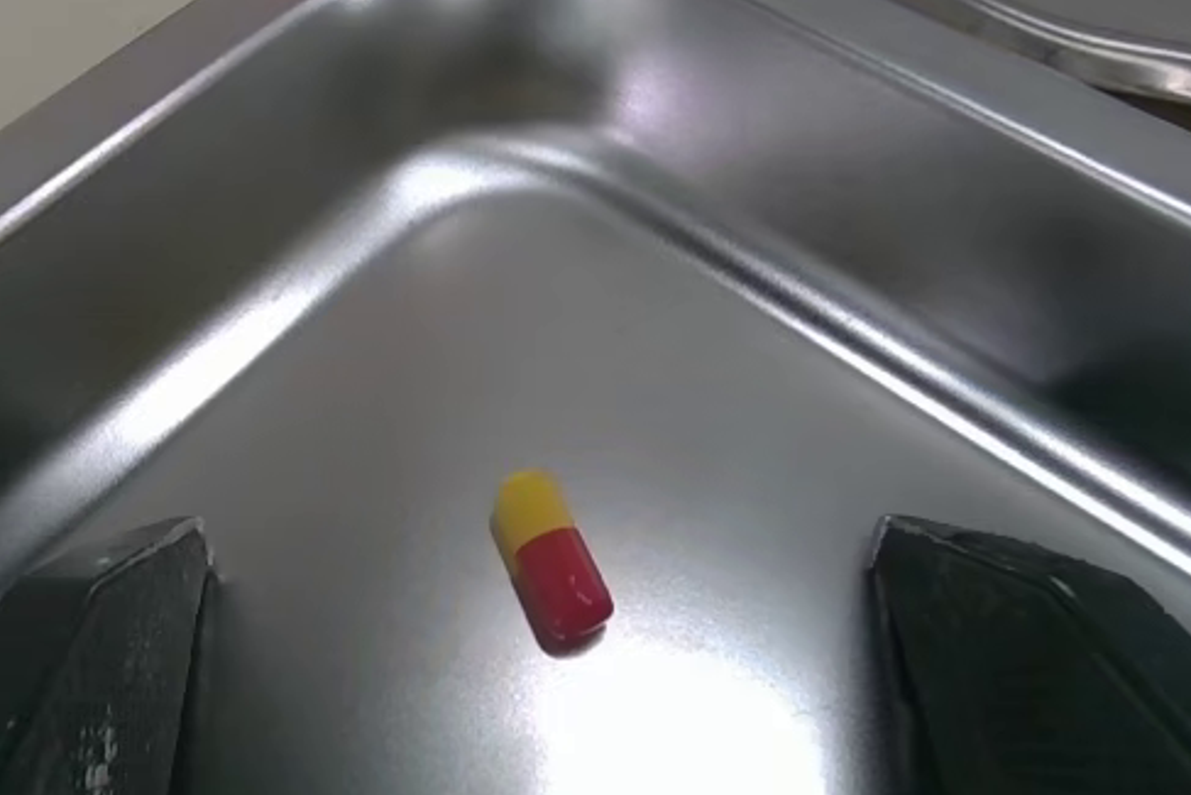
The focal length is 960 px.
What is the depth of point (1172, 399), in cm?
9.9
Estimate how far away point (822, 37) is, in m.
0.107
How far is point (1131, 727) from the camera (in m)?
0.063
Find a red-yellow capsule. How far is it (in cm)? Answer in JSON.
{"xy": [544, 549], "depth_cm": 10.1}
